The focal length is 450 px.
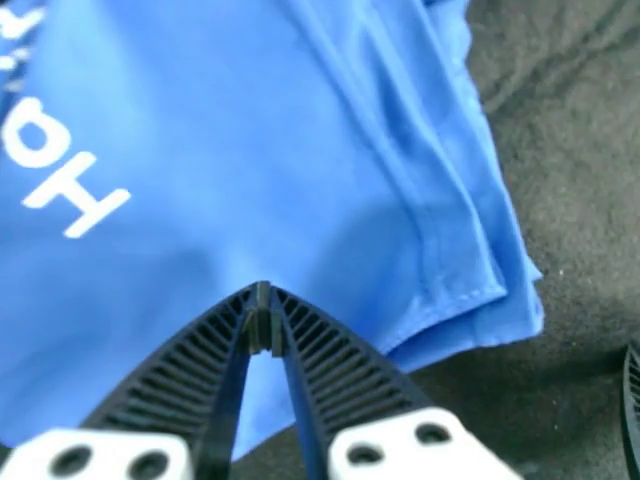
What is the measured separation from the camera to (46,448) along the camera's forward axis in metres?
0.070

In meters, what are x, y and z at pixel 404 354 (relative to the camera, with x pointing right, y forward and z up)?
(0.033, 0.158, -0.042)

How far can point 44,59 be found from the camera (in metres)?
0.146

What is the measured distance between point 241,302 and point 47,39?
10.6cm

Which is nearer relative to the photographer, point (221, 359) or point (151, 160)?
point (221, 359)

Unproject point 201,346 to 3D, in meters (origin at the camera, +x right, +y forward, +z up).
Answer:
(-0.024, 0.100, -0.025)

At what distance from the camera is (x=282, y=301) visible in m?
0.121

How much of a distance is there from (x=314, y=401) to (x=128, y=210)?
102 mm

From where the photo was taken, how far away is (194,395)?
0.086 metres

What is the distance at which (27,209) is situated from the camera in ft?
0.509

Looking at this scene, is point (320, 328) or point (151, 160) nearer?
point (320, 328)

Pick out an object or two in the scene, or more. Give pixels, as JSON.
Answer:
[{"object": "blue shirt", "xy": [221, 170]}]

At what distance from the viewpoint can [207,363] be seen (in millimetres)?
95

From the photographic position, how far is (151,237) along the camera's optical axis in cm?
15.7

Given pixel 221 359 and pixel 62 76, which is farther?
pixel 62 76

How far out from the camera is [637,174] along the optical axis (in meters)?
0.151

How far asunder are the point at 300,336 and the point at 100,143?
97 millimetres

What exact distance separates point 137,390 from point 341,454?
40 millimetres
